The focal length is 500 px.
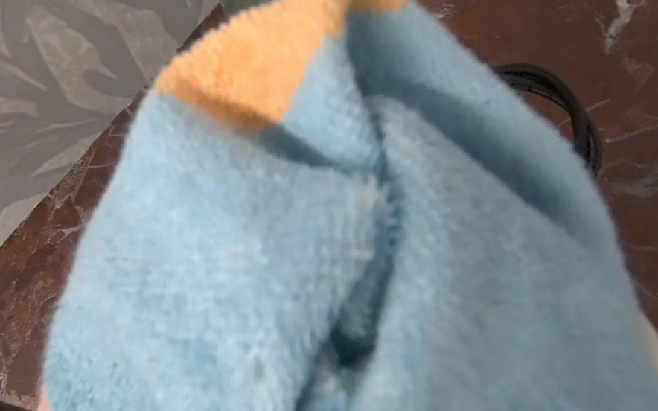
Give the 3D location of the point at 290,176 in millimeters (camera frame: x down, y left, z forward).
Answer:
(-4, 6, 69)

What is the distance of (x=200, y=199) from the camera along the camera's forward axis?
6.8 centimetres

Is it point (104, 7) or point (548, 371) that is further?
point (104, 7)

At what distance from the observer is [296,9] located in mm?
73

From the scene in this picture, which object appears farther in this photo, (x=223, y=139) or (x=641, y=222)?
(x=641, y=222)

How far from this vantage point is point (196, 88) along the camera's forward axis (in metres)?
0.075

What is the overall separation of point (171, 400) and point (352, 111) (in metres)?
0.044

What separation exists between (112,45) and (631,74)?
0.413 metres

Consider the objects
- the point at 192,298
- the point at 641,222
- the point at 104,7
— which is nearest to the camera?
the point at 192,298

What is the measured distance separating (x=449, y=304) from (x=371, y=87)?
32 millimetres

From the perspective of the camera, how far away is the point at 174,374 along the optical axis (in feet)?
0.211

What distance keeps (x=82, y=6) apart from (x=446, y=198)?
45.2 centimetres

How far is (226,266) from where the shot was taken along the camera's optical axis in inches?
2.56

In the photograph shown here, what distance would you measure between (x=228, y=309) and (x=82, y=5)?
450mm

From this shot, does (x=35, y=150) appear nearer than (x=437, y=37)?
No

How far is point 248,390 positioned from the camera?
62 millimetres

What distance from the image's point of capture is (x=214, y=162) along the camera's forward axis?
69 millimetres

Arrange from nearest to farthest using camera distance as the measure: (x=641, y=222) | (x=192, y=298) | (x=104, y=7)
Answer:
(x=192, y=298), (x=641, y=222), (x=104, y=7)

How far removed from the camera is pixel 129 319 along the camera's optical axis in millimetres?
67

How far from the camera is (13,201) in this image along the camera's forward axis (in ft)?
1.478

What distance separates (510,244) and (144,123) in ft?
0.182

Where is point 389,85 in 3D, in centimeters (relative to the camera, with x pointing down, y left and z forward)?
(-1.7, -0.8, 7.9)

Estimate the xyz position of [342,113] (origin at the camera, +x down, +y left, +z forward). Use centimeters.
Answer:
(-1.2, -0.1, 7.0)
